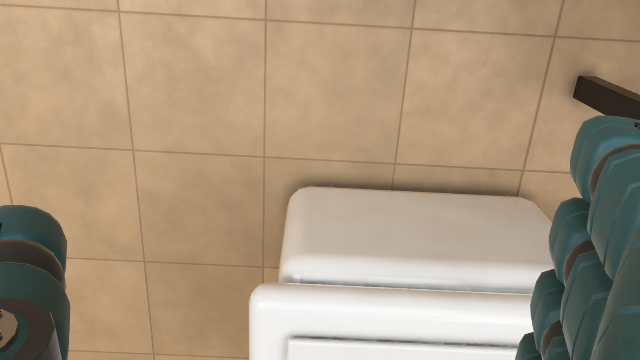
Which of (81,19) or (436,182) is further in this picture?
(436,182)

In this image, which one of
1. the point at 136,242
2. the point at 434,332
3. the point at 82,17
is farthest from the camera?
the point at 136,242

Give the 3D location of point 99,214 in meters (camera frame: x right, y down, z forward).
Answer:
(-0.638, 0.100, 1.446)

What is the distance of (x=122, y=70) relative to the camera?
50.35 inches

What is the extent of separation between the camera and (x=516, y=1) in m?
1.210

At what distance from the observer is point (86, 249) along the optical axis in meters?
1.493

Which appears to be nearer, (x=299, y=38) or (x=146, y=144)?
(x=299, y=38)

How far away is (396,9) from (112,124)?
79.8cm

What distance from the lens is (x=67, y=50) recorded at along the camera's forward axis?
125.9cm

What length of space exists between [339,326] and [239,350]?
0.806 metres

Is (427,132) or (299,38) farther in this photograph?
(427,132)

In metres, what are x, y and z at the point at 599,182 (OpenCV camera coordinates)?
(0.069, 0.001, 0.123)

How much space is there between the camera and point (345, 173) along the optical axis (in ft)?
4.569

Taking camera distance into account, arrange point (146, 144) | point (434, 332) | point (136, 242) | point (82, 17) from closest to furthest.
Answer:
1. point (434, 332)
2. point (82, 17)
3. point (146, 144)
4. point (136, 242)

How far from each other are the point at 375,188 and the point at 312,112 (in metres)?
0.283

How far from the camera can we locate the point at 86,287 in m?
1.548

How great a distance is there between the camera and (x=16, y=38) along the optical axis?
49.11 inches

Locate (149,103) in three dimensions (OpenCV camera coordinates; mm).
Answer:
(-448, -201, 1313)

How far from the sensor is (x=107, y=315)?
1591 millimetres

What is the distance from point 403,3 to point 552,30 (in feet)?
1.242

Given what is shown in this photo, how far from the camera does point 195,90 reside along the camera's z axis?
1299mm

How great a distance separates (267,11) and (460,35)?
1.579ft

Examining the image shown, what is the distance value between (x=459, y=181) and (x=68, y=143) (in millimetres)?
1082
